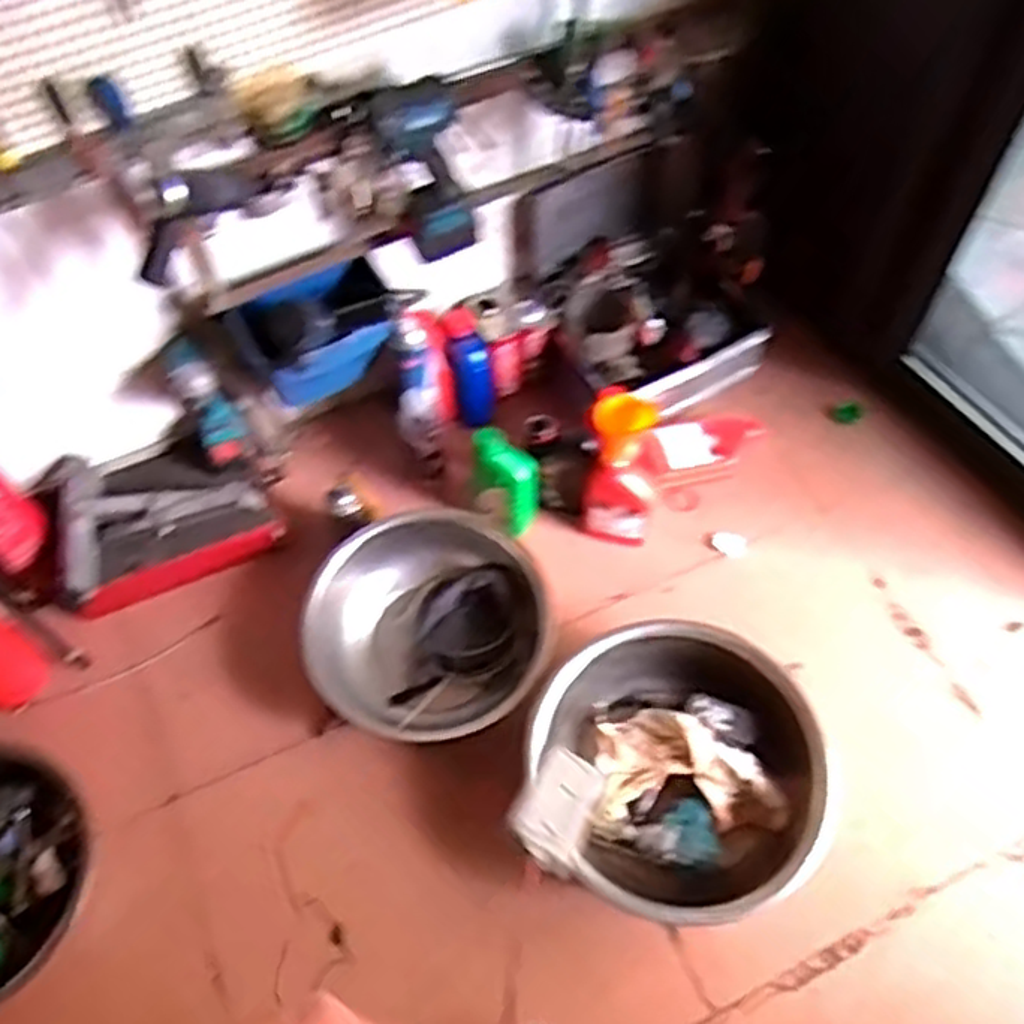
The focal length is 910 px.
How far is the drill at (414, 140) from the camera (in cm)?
129.3
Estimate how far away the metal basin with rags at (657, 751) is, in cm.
130.8
